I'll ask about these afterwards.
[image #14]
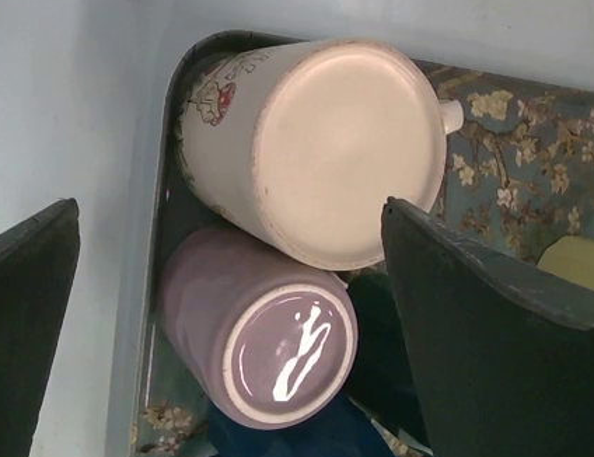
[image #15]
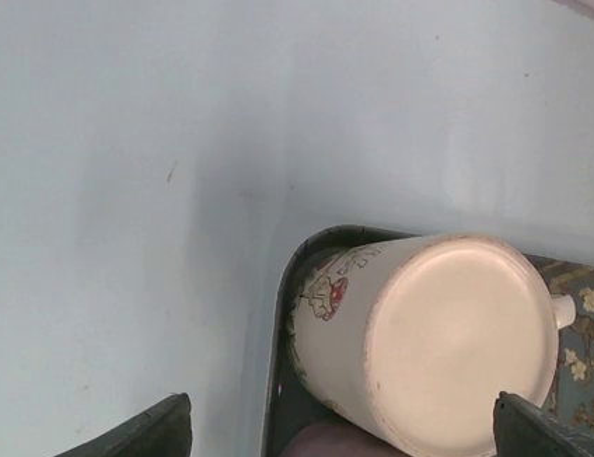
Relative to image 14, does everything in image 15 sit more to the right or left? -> Right
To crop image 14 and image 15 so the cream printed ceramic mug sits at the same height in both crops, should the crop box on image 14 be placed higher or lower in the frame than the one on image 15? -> Higher
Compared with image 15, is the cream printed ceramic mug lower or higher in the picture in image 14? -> Higher
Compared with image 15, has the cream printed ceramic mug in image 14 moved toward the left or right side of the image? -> Left
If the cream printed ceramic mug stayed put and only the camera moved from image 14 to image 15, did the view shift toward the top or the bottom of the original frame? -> The top
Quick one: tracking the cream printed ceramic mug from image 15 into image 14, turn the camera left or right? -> Left
